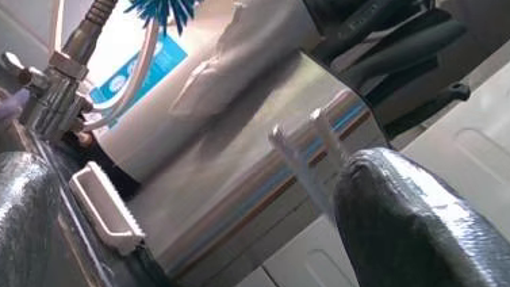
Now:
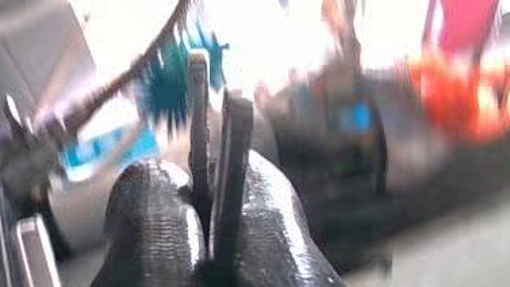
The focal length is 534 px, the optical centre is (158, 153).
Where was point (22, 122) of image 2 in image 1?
[26, 68]
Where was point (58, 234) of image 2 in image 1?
[120, 172]
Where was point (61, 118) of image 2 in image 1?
[64, 52]
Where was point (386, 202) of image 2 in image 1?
[442, 26]
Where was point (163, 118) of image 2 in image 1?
[171, 17]
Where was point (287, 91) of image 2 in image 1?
out of view
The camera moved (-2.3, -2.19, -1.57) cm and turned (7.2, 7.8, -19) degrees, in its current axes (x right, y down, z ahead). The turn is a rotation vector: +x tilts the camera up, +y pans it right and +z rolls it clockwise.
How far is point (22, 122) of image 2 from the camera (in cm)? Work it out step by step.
Match in image 1: (26, 68)
Lens distortion: small
Without the rotation = (26, 68) rotated by (-7.2, -7.8, 19) degrees = (-25, 81)
Parallax in x = -25 - 22 = -47 px
Pixels from centre = -25 - 158 = -183 px
Depth = (focal length × move right - pixels from centre × move ahead) / parallax = (534 × (-2.3) - (-183) × (-1.57)) / (-47) = (-1228.2 - 287.31) / (-47) = -1515.51 / (-47) = 32.2 cm
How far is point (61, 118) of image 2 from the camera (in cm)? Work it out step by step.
Match in image 1: (64, 52)
Lens distortion: small
Without the rotation = (64, 52) rotated by (-7.2, -7.8, 19) degrees = (19, 80)
Parallax in x = 19 - 61 = -42 px
Pixels from centre = 19 - 158 = -139 px
Depth = (focal length × move right - pixels from centre × move ahead) / parallax = (534 × (-2.3) - (-139) × (-1.57)) / (-42) = (-1228.2 - 218.23) / (-42) = -1446.43 / (-42) = 34.4 cm
